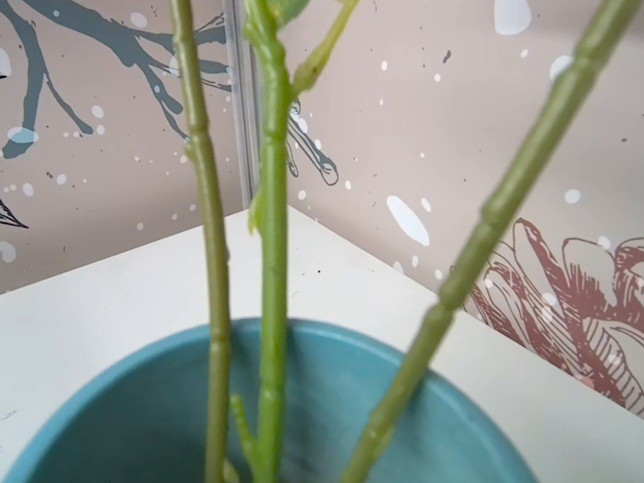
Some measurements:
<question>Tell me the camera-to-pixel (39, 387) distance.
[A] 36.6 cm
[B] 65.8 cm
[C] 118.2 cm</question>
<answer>[A] 36.6 cm</answer>
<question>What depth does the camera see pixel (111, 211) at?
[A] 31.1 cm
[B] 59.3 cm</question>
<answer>[B] 59.3 cm</answer>
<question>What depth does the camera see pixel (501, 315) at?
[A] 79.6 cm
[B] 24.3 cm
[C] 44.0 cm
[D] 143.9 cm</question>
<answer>[C] 44.0 cm</answer>
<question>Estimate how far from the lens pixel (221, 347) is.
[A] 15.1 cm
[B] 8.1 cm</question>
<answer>[B] 8.1 cm</answer>
